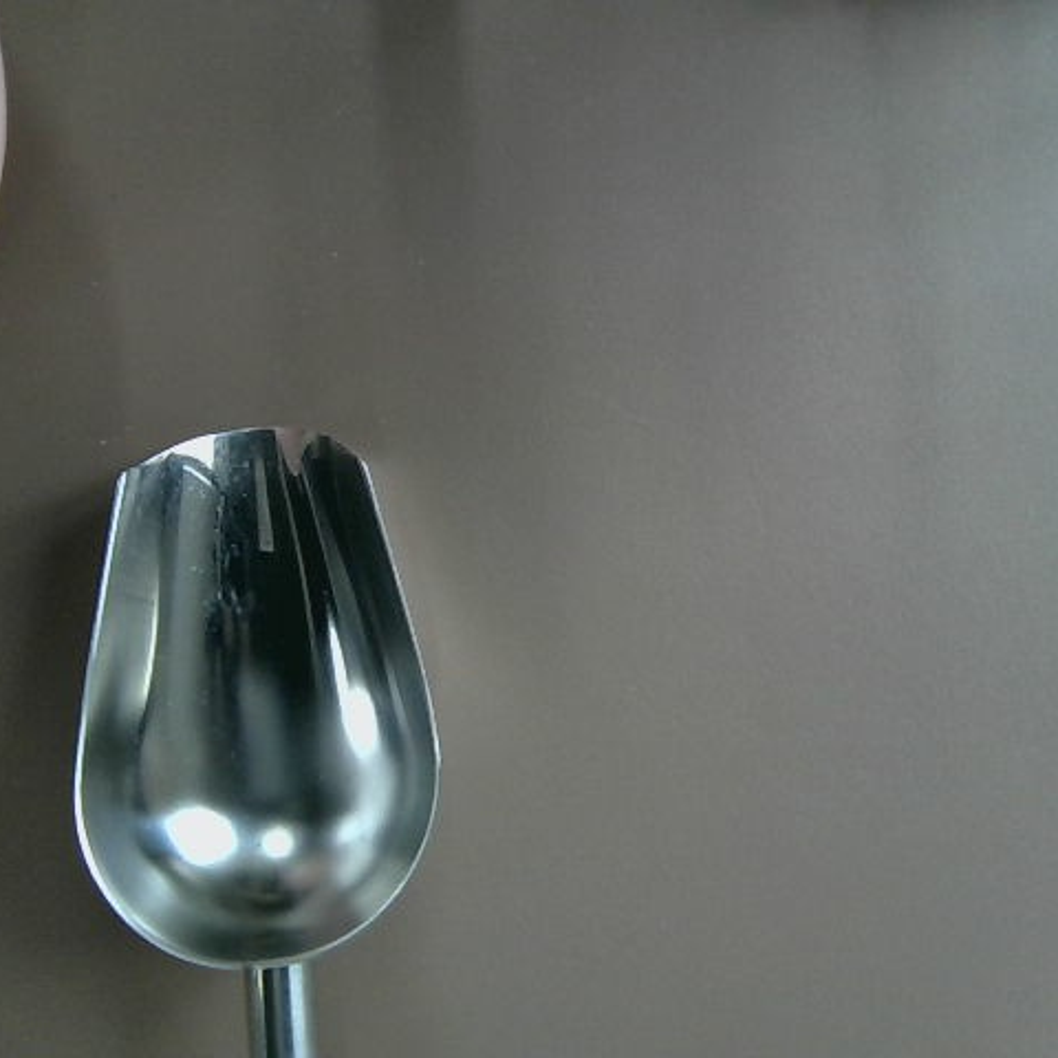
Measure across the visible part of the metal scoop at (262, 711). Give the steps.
Physical size ≈ 15.2 cm
Opposite edges: (239, 966), (288, 431)
Apparent size = √((288 - 239)² + (966 - 431)²) = 537 px
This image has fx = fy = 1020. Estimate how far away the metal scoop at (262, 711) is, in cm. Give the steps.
Distance from the camera = focal length · physical size / apparent size = 1020 · 15.2 / 537 = 28.9 cm
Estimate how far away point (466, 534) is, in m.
0.315
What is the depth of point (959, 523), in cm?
32.3
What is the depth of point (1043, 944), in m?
0.331
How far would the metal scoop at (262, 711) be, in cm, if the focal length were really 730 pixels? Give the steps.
Distance from the camera = focal length · physical size / apparent size = 730 · 15.2 / 537 = 20.7 cm
